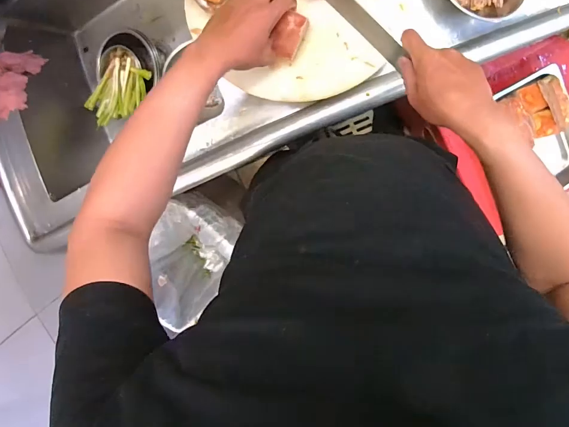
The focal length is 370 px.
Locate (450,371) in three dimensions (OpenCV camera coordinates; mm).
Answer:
(87, 92, 178)

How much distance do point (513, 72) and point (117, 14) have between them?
3.728 feet

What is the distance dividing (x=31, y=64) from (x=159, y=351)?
0.88 meters

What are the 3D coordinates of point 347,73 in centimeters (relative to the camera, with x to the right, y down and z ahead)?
(9.3, -21.0, 52.2)

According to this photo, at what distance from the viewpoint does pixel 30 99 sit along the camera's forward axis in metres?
0.78

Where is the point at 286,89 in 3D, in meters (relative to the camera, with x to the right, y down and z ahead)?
(0.002, -0.188, 0.546)

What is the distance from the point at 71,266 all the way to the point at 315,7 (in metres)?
0.48

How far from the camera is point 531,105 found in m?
0.73

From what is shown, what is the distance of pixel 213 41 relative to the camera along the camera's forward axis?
1.310 feet

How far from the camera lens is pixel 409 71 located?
0.39 meters

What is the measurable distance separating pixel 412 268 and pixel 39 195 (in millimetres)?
871

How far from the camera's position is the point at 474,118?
1.094 feet

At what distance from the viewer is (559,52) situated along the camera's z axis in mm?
725

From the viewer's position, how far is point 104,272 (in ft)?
0.93

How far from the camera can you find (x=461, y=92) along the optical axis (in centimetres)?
33.9

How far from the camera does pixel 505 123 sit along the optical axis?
32.4 centimetres
